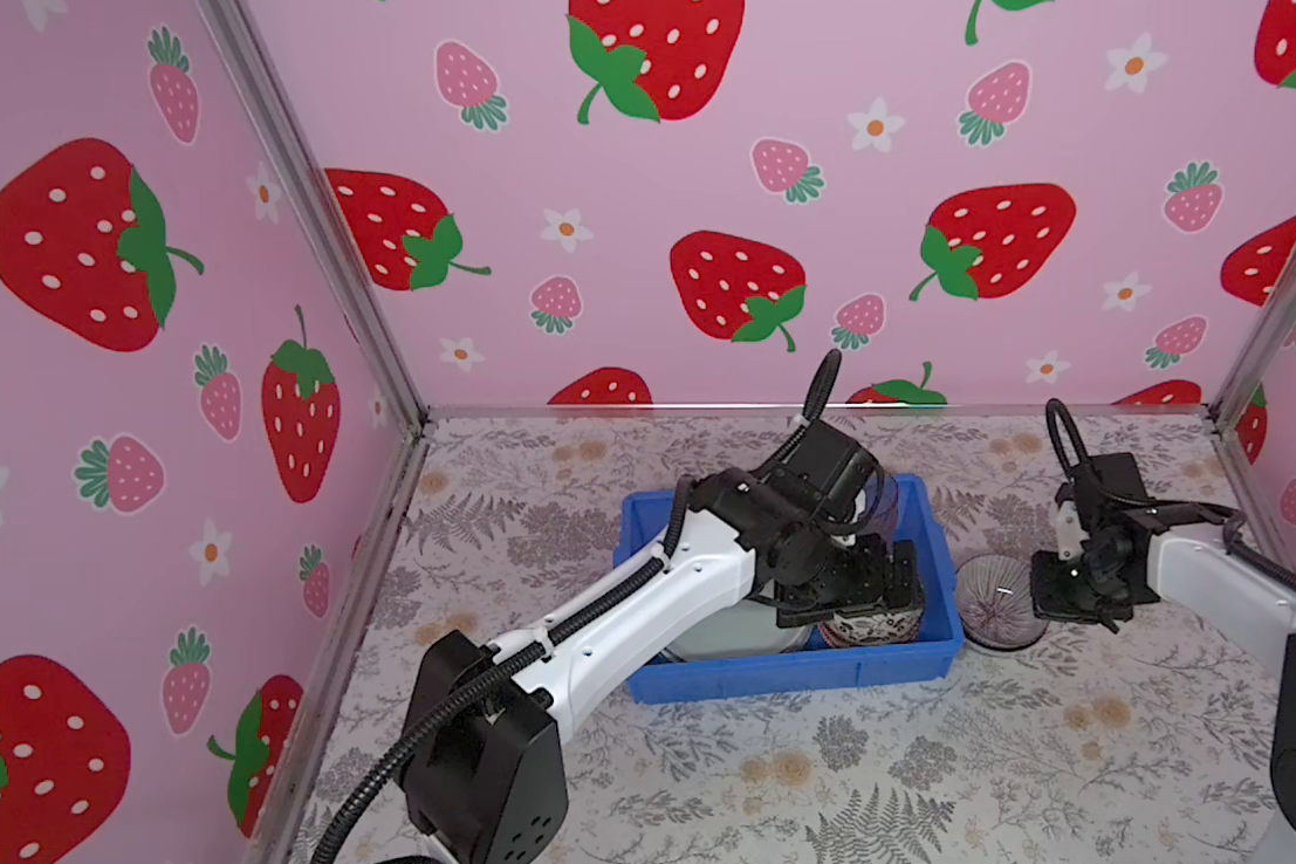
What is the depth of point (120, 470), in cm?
72.2
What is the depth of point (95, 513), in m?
0.70
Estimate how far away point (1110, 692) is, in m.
0.97
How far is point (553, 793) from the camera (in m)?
0.50
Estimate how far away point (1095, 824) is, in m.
0.87
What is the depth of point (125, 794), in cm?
72.4
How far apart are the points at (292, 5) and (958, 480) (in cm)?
92.0
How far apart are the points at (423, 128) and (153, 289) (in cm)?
33.4
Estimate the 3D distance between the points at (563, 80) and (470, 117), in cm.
11.6
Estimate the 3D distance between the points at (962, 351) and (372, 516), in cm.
85.3
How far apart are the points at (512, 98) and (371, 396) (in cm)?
47.4
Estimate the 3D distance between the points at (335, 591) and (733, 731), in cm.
54.6
